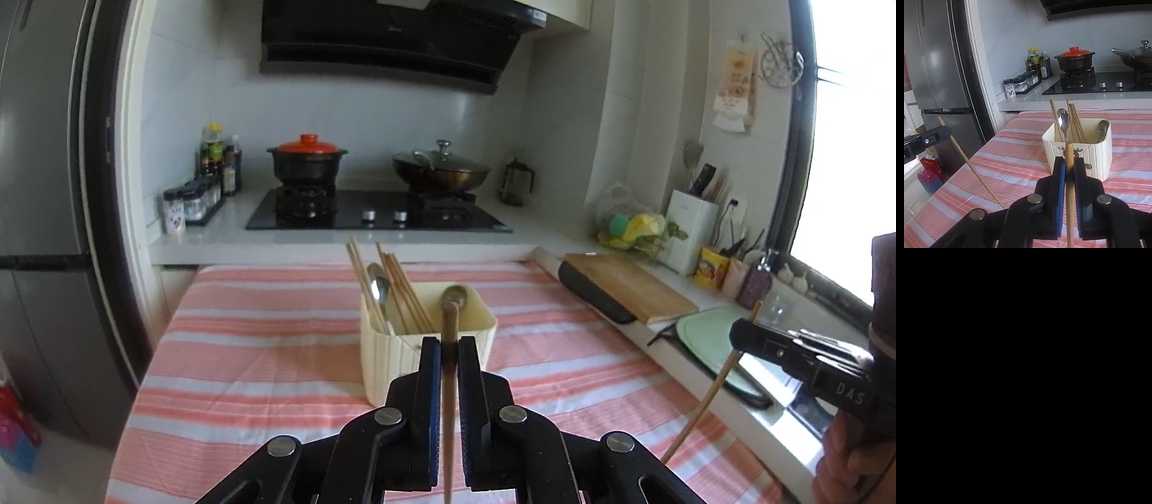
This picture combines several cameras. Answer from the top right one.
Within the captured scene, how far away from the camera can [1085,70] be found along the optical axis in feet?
3.36

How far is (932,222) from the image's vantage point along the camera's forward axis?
427mm

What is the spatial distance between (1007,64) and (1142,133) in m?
0.89

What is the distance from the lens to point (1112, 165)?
0.47 metres

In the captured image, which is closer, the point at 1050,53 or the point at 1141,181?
the point at 1141,181

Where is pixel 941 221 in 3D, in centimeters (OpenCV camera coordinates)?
(-25.7, 26.7, 43.0)

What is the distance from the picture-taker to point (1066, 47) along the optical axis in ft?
4.21

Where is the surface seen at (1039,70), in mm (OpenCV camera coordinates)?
(74, -393, 1330)

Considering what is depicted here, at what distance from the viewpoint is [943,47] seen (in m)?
1.03

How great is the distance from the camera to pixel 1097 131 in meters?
0.49

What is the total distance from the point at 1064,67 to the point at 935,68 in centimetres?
88.8

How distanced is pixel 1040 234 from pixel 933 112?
1580 millimetres

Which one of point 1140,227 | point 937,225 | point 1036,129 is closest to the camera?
point 1140,227

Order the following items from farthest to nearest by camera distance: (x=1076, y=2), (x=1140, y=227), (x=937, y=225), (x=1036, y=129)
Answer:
1. (x=1076, y=2)
2. (x=1036, y=129)
3. (x=937, y=225)
4. (x=1140, y=227)

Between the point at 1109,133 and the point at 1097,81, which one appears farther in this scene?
the point at 1097,81

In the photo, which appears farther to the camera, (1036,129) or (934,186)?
(934,186)

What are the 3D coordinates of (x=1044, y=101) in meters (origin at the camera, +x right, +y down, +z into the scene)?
(0.082, -0.111, 0.915)

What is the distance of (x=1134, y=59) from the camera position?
76.5 centimetres

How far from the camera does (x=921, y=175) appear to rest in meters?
1.69

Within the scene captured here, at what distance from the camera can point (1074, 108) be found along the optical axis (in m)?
0.52

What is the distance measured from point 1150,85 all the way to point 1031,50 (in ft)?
2.89

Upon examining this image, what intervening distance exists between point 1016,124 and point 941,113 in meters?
0.80

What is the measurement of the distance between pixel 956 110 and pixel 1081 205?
1267mm
